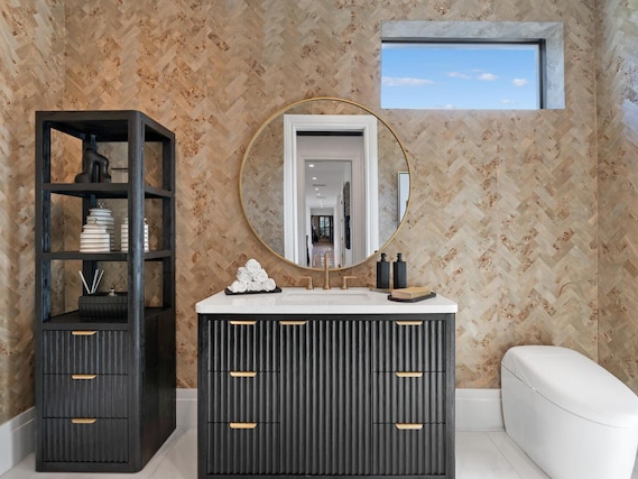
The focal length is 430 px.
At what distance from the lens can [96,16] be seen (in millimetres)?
2640

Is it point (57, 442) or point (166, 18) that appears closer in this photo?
point (57, 442)

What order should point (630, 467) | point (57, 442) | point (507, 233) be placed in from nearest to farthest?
point (630, 467), point (57, 442), point (507, 233)

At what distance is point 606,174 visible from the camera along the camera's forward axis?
2492mm

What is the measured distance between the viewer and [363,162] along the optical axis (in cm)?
258

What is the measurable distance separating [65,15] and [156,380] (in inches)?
88.8

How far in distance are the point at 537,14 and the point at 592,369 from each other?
2088mm

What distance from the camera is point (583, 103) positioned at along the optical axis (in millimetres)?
2587

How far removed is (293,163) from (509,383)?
1.79m

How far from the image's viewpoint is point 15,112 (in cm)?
227

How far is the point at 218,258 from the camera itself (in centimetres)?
263

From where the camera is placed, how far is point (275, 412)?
1.97 m

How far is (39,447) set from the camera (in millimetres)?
2125

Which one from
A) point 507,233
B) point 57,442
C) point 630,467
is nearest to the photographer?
point 630,467

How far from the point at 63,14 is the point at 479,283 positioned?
301 centimetres

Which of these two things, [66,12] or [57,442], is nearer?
[57,442]

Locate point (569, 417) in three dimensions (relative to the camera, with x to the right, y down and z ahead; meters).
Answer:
(1.11, 0.79, 1.87)

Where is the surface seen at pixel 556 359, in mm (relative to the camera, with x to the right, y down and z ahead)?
(1269, 640, 2263)

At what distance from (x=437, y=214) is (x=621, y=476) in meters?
1.51

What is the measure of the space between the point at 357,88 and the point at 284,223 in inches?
37.2

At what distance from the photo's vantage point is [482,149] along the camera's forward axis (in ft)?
8.53

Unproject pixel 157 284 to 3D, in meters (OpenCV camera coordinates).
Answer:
(-0.99, 0.27, 2.66)
